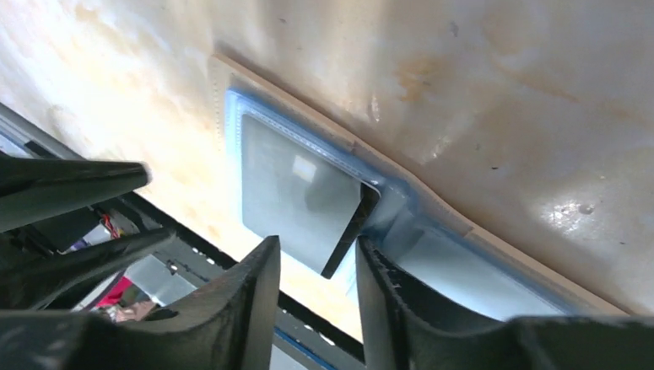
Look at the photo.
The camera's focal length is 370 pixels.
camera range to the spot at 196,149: 19cm
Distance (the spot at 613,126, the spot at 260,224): 14cm
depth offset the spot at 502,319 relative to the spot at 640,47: 6cm
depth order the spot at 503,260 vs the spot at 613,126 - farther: The spot at 503,260
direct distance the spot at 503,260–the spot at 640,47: 7cm
